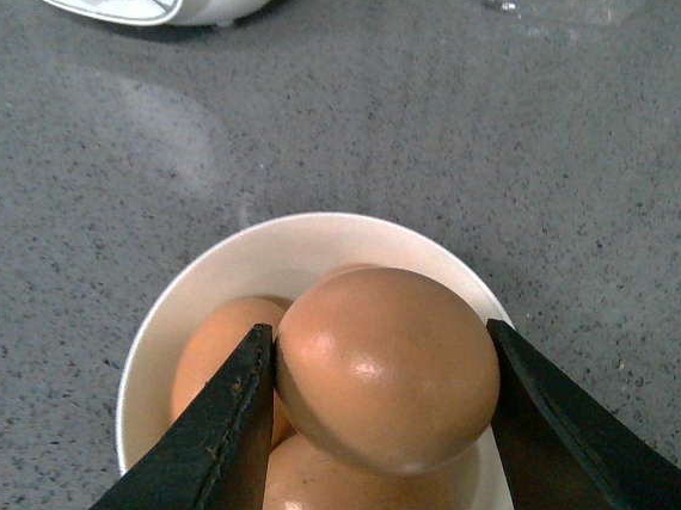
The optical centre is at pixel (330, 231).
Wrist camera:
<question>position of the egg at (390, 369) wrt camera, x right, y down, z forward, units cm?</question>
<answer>(1.0, 2.3, 8.0)</answer>
